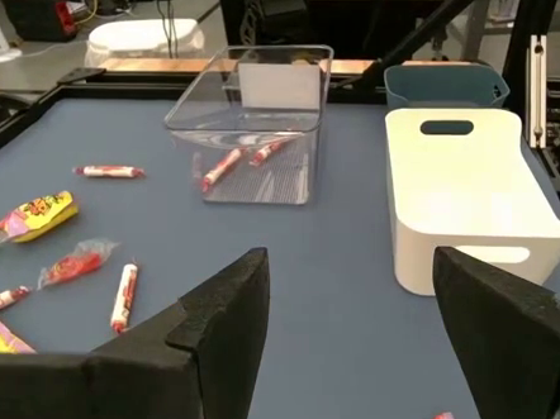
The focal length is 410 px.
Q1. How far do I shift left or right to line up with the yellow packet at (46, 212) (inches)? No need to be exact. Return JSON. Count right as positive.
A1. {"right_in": -12}

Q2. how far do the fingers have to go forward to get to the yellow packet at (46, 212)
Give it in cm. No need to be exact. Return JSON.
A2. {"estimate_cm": 30}

